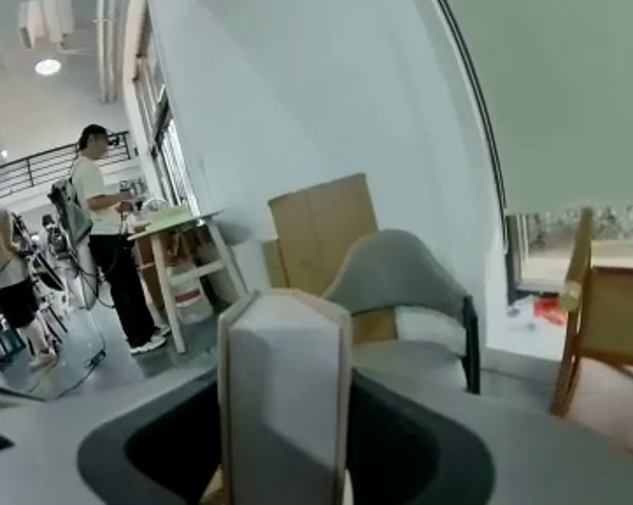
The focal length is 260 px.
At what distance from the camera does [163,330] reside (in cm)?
175.8

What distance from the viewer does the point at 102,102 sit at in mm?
4381

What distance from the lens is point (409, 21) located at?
56.5 cm

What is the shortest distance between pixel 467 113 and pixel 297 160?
28.20 inches

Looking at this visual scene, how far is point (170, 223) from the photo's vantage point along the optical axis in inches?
52.08

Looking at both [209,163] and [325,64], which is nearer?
[325,64]

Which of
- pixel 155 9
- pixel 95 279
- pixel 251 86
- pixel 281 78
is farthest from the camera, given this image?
pixel 155 9

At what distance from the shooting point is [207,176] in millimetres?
2034

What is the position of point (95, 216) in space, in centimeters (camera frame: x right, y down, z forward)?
(-136.7, -21.5, 131.9)

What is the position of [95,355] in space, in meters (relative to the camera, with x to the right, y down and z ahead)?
(-1.700, 0.835, 1.606)

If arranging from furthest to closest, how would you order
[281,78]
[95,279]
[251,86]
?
[95,279] → [251,86] → [281,78]

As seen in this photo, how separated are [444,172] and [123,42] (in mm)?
5696

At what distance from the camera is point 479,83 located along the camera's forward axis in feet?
2.24

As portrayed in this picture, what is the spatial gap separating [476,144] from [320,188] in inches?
23.23

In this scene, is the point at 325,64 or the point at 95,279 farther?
the point at 95,279

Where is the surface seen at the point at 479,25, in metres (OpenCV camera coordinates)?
(0.517, -0.671, 0.596)

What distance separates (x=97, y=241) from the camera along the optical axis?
1.35 meters

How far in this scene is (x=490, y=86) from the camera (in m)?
0.67

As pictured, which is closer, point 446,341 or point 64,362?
point 446,341

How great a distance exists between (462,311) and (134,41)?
19.583ft

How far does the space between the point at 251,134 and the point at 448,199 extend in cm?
107.5

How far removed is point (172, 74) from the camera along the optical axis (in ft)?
6.38

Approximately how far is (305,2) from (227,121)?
0.91 m
